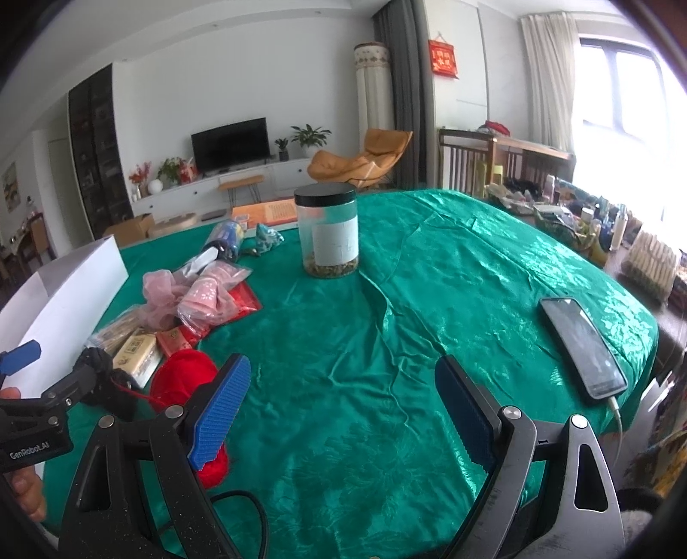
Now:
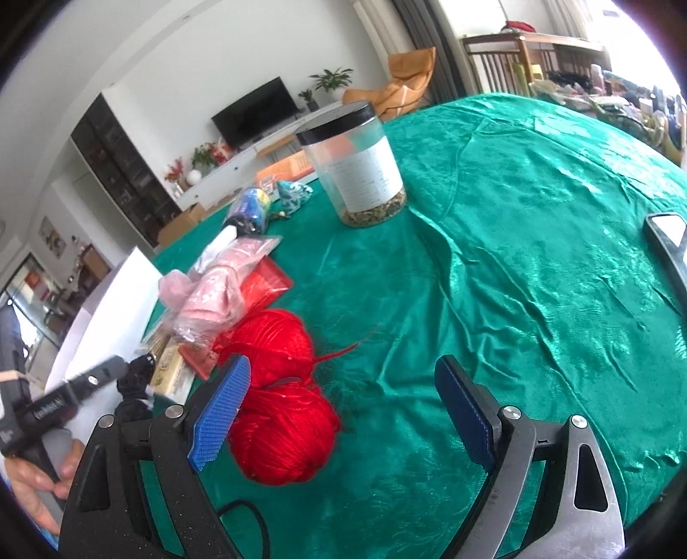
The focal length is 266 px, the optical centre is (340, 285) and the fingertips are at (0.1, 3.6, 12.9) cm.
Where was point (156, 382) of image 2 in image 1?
[120, 362]
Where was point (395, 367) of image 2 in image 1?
[341, 370]
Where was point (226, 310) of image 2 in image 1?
[219, 310]
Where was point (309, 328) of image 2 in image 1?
[276, 340]
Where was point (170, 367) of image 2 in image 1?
[138, 351]
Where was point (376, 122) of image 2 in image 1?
[354, 204]
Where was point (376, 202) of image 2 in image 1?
[337, 262]
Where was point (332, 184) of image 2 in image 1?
[309, 240]
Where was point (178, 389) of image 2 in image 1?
[142, 371]
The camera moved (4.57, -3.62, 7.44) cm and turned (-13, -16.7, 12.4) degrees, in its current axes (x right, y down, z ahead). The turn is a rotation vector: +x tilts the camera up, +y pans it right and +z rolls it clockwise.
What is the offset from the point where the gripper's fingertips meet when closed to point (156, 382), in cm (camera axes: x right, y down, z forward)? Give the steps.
Same point in image 1: (120, 362)
Lens distortion: large, but it mostly cancels out here
With the camera's turn undone = (120, 362) rotated by (13, 16.7, -12.4) degrees = (245, 322)
Parallax in x = 245 - 156 = 89 px
Pixels from centre = 245 - 340 = -95 px
Depth = (focal length * move right - pixels from centre * move ahead) / parallax = (266 * 4.57 - (-95) * 7.44) / 89 = (1215.62 - (-706.8)) / 89 = 1922.42 / 89 = 21.6 cm
Right of the camera ~ -19.2 cm
Down from the camera ~ 10.2 cm
Offset = (right, down, depth) - fingertips = (-19.2, 10.2, 21.6) - (0.1, 3.6, 12.9) = (-19.3, 6.6, 8.7) cm
Would the fingertips close on that exact spot? no
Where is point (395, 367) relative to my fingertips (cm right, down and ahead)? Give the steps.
Same point in image 1: (341, 370)
Lens distortion: small
With the camera's turn undone = (341, 370) rotated by (13, 16.7, -12.4) degrees = (431, 299)
Parallax in y = 299 - 367 = -68 px
Pixels from centre = 299 - 285 = 14 px
Depth = (focal length * move down - pixels from centre * move ahead) / parallax = (266 * (-3.62) - 14 * 7.44) / (-68) = (-962.92 - 104.16) / (-68) = -1067.08 / (-68) = 15.7 cm
Right of the camera ~ 3.4 cm
Down from the camera ~ 5.1 cm
Offset = (right, down, depth) - fingertips = (3.4, 5.1, 15.7) - (0.1, 3.6, 12.9) = (3.3, 1.5, 2.8) cm
Would the fingertips close on that exact spot? no
